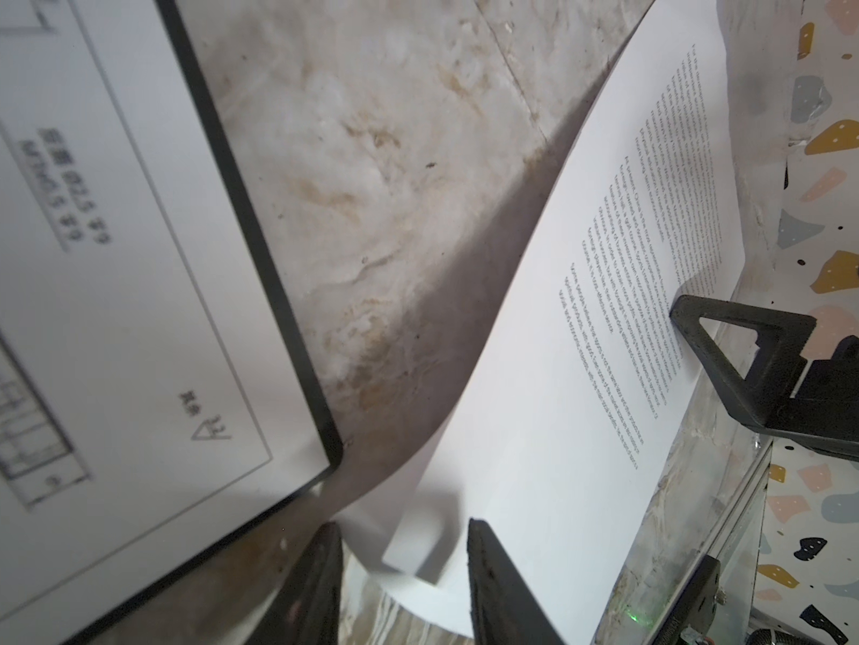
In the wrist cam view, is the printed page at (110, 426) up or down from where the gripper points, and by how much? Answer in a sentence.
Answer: The end-effector-frame vertical offset from the gripper line to the printed page at (110, 426) comes out to 44 millimetres up.
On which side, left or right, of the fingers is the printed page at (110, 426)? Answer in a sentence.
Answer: The side of the gripper that the printed page at (110, 426) is on is the left.
